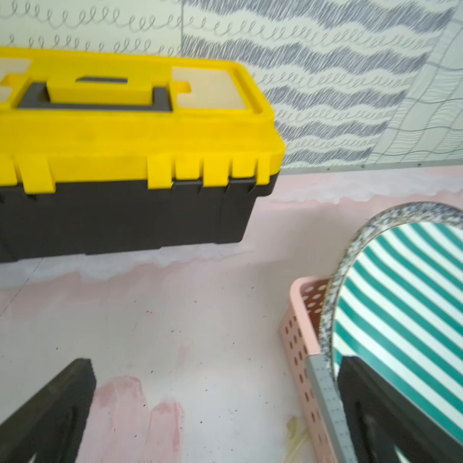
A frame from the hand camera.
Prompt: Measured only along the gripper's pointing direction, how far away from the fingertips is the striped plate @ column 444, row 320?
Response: 12.3cm

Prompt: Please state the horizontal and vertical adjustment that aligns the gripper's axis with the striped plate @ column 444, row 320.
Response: 22.1cm to the right / 10.3cm down

